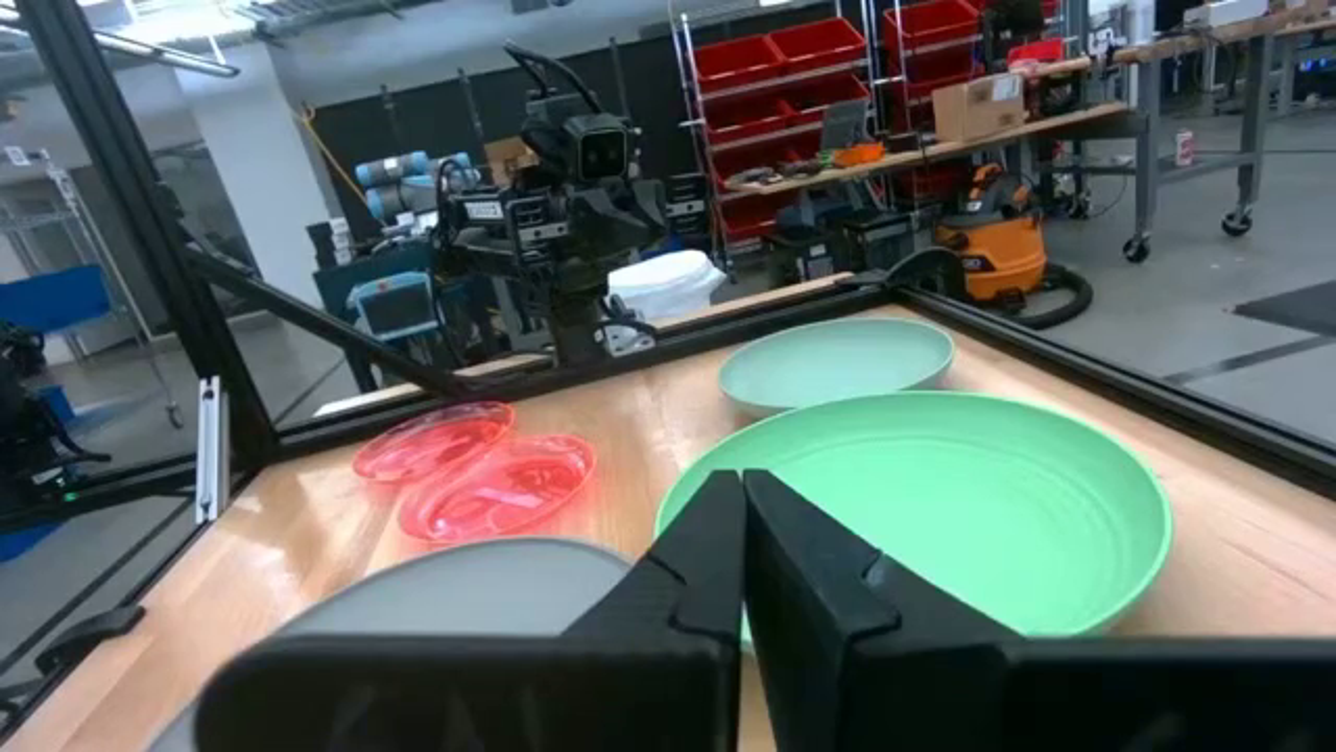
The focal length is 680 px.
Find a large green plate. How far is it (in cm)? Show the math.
Position in the image: (1013, 504)
Opposite edges: (729, 436), (1163, 557)
Apparent size = sqrt((1163 - 729)^2 + (557 - 436)^2) = 451 px
Actual size: about 23.9 cm
Distance = focal length * actual size / apparent size = 680 * 23.9 / 451 = 36.0 cm
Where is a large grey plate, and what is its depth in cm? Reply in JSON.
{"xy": [512, 585], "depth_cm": 40.0}
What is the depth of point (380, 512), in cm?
54.9
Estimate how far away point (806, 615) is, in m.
0.070
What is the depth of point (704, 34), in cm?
405.1
